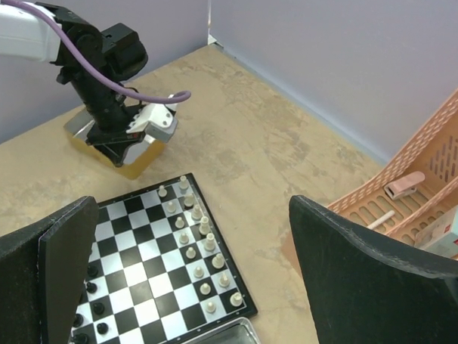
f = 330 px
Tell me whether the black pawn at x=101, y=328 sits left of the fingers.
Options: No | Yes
Yes
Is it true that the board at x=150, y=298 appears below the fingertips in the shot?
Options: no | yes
yes
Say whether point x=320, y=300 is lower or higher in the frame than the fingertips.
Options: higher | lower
lower
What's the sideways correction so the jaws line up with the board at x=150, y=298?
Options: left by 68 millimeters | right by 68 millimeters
left by 68 millimeters
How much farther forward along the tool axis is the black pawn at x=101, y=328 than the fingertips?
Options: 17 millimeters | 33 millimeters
33 millimeters
